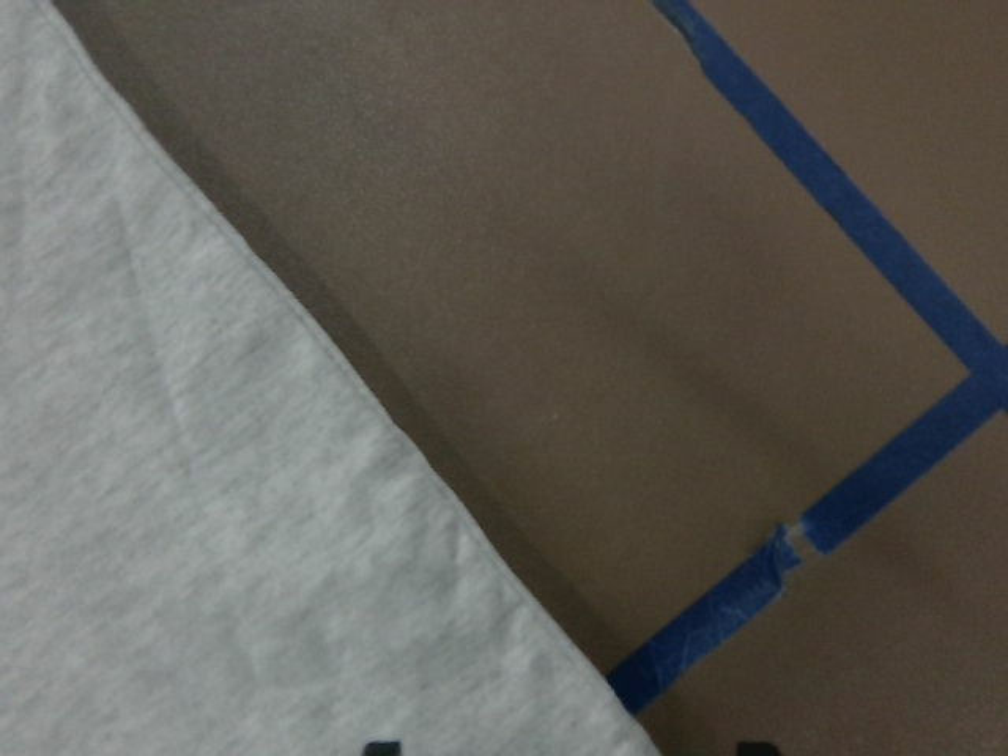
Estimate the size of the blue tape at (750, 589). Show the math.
True span ~ 5.0 cm
Edges: (621, 697), (793, 550)
Span in the image = sqrt((793 - 621)**2 + (697 - 550)**2) = 226 px
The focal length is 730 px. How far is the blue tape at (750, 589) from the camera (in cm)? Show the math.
Depth = focal length * true span / span in the image = 730 * 5.0 / 226 = 16.2 cm
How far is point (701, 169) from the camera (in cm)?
17.9
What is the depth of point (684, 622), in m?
0.159
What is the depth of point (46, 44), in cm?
18.6
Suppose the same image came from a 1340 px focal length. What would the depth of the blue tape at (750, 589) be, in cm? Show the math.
Depth = focal length * true span / span in the image = 1340 * 5.0 / 226 = 29.6 cm
